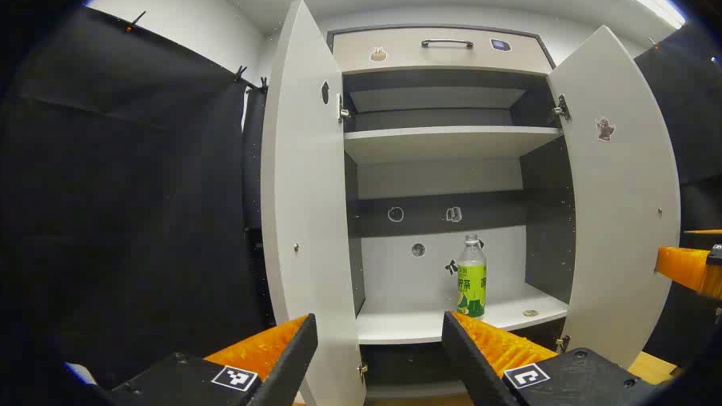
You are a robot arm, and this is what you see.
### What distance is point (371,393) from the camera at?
41.6 centimeters

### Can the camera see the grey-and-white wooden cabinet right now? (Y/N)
Y

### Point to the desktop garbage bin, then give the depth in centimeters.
This photo doesn't show any desktop garbage bin.

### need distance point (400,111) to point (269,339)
71.4 centimeters

